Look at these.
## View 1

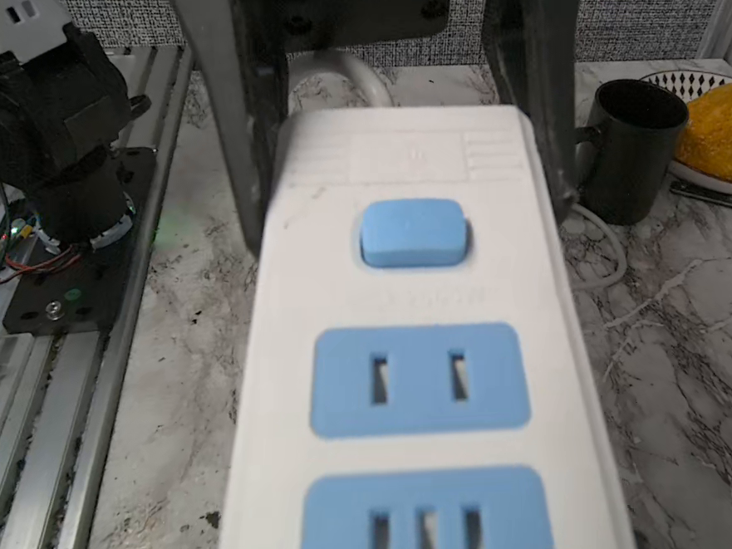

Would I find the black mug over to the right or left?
Right.
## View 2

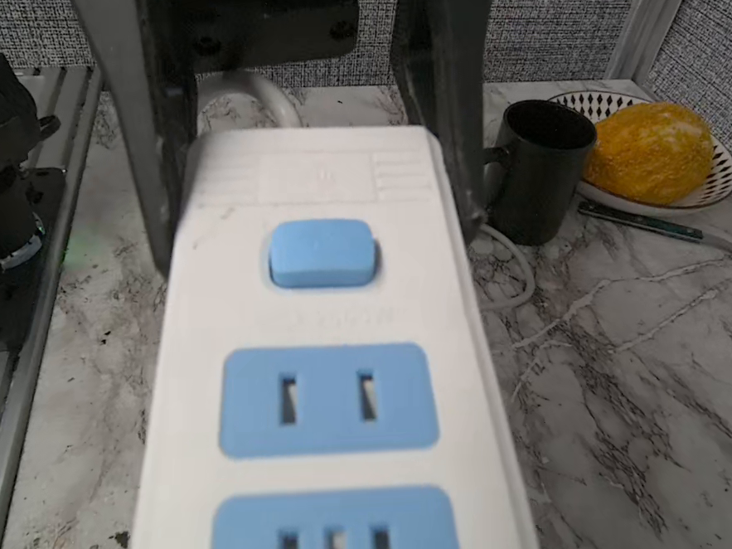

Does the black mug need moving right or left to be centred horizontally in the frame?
Left.
